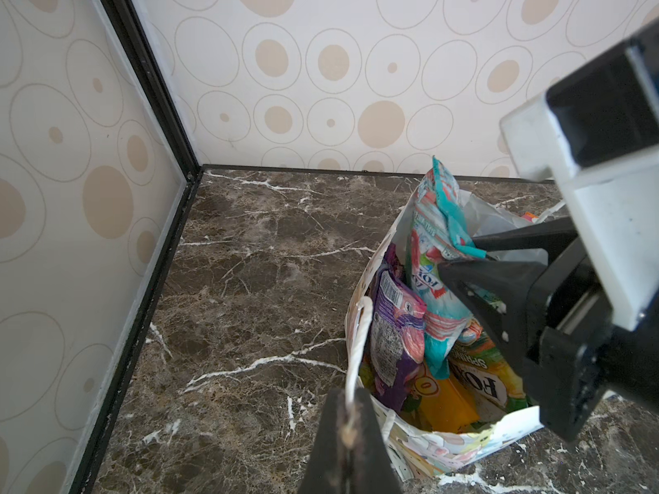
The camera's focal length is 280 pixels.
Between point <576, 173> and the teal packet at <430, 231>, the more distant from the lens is the teal packet at <430, 231>.
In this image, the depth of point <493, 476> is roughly 350 millimeters.
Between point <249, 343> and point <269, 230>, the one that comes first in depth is point <249, 343>.
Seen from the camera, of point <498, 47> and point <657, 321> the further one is point <498, 47>.
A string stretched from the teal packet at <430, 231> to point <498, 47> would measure 491 millimeters.
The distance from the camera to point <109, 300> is 455 millimeters.
